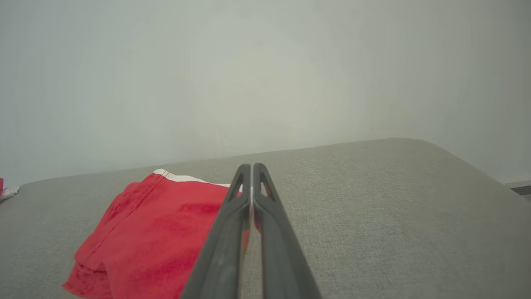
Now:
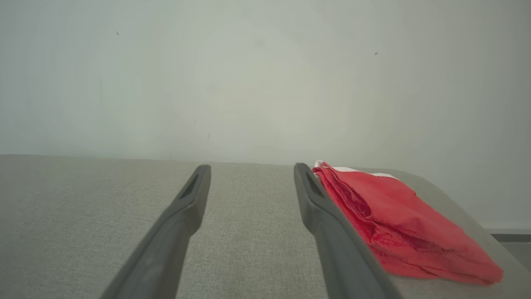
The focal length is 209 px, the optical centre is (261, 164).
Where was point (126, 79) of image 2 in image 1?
[141, 97]
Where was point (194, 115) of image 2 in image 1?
[206, 120]
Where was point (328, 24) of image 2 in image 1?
[313, 18]
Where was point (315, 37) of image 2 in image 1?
[303, 32]
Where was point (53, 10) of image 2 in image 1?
[70, 47]
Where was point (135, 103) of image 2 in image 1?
[153, 117]
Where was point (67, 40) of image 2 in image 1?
[85, 72]
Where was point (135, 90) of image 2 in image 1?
[151, 106]
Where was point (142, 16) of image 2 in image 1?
[149, 40]
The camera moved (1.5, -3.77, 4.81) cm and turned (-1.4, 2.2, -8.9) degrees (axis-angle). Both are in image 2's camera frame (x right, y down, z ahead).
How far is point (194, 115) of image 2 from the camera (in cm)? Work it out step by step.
In image 1: (206, 120)
Lens distortion: small
Corrected for the turn = (206, 120) rotated by (1.4, -2.2, 8.9) degrees = (205, 105)
Disparity in x = 205 - 194 = 11 px
Pixels from centre = 205 - 261 = -56 px
Depth = (focal length · move right - pixels from centre · move ahead) / disparity = (209 · 1.5 - (-56) · 4.81) / 11 = (313.5 - (-269.36)) / 11 = 582.86 / 11 = 53.0 cm
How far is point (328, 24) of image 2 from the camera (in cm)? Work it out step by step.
In image 1: (313, 18)
Lens distortion: small
Corrected for the turn = (313, 18) rotated by (1.4, -2.2, 8.9) degrees = (328, 21)
Disparity in y = 21 - 24 = -3 px, too small to triangulate
Depth by eye ≈ 41.9 cm
